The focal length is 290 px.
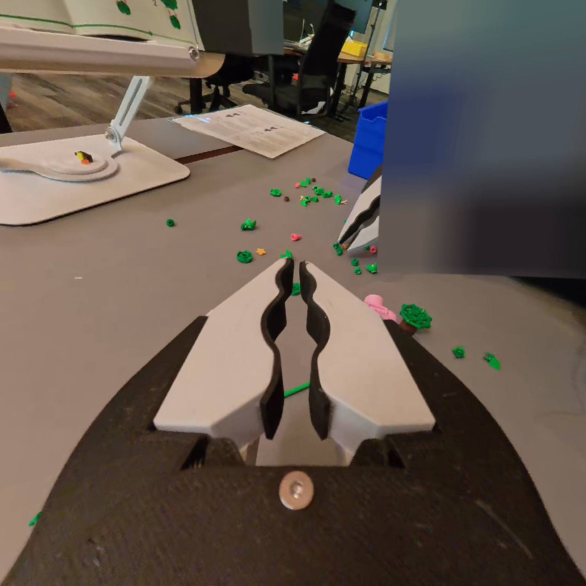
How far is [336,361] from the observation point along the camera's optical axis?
0.08 metres

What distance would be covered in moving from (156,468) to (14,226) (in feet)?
1.07

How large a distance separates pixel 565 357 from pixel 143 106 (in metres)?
3.42

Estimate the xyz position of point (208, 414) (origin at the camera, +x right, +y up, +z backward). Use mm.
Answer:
(-19, -27, -67)

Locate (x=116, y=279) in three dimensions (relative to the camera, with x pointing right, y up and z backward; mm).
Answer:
(-149, 12, -251)

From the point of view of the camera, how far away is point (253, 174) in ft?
1.50

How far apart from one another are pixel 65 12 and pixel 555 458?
19.63 inches

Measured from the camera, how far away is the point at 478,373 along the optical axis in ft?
0.82

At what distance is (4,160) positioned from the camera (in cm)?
32.9

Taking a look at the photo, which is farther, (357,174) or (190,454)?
(357,174)

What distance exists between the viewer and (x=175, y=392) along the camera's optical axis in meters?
0.07

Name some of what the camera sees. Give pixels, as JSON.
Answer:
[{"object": "pink watering can", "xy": [381, 308]}]

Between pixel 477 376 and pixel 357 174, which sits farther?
pixel 357 174

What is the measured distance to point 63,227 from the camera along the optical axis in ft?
0.93

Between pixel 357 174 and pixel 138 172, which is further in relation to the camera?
pixel 357 174

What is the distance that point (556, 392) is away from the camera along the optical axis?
0.827 ft

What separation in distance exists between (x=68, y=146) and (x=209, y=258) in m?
0.28

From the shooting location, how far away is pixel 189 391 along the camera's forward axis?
7.3 centimetres
